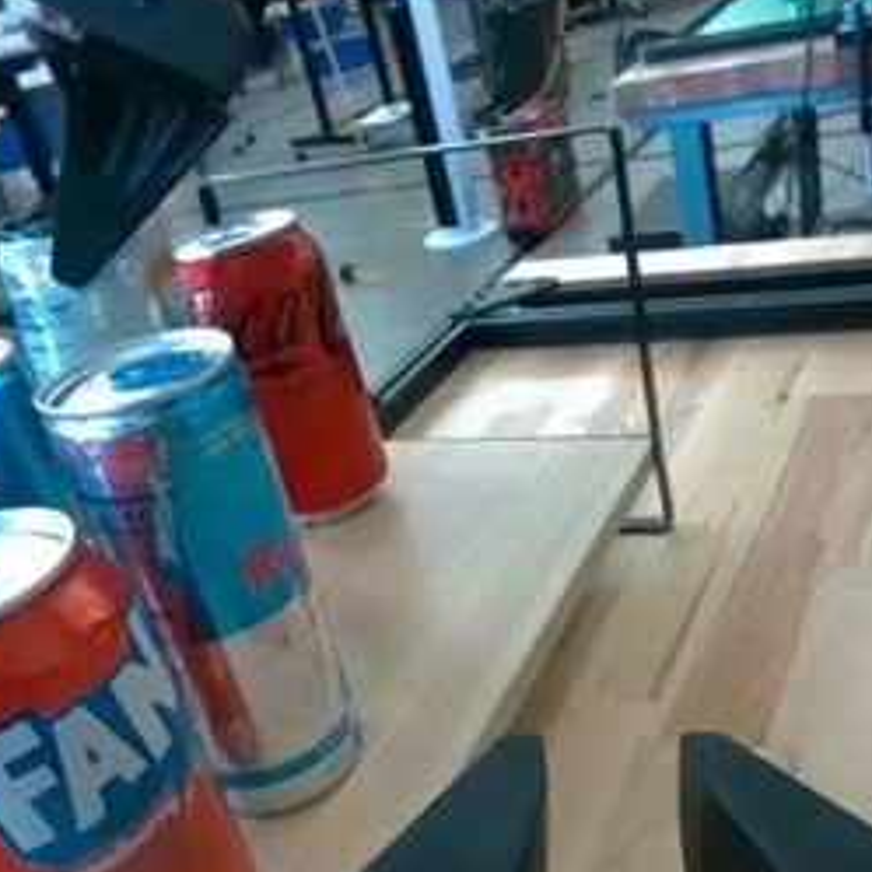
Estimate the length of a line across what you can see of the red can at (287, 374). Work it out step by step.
Physical size ≈ 12.5 cm
Edges: (238, 225), (335, 517)
Size in pixels = √((335 - 238)² + (517 - 225)²) = 308 px
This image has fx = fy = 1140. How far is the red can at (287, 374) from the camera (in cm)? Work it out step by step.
Depth = focal length × physical size / size in pixels = 1140 × 12.5 / 308 = 46.3 cm
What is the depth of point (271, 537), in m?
0.304
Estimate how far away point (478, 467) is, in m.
0.515
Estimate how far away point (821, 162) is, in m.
2.777
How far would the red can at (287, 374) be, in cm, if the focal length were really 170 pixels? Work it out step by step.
Depth = focal length × physical size / size in pixels = 170 × 12.5 / 308 = 6.9 cm
